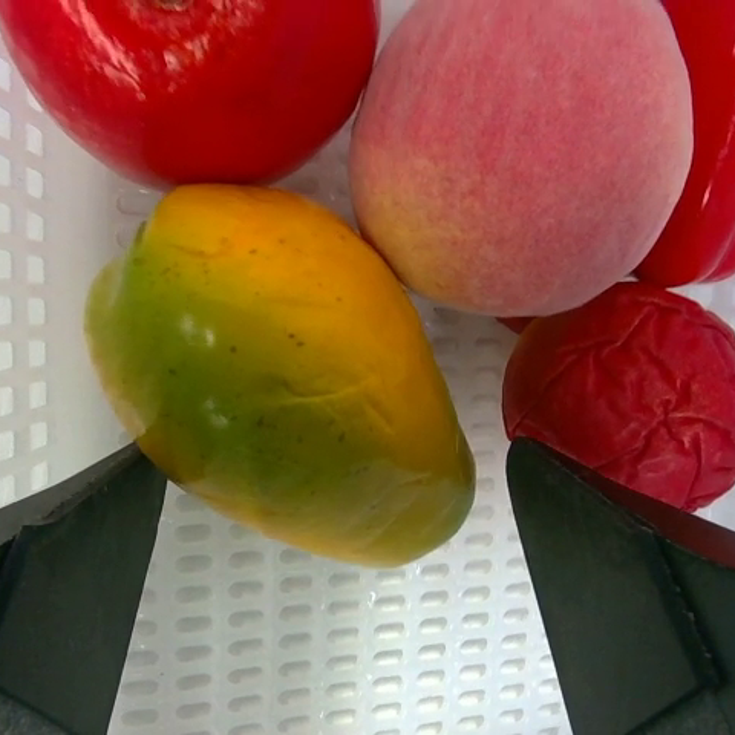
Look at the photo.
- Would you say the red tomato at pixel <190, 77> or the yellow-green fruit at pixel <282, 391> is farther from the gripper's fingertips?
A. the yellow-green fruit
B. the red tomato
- B. the red tomato
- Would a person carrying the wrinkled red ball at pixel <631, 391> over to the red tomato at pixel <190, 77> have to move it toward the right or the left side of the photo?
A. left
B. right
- A. left
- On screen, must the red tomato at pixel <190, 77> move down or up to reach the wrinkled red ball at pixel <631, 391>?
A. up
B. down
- B. down
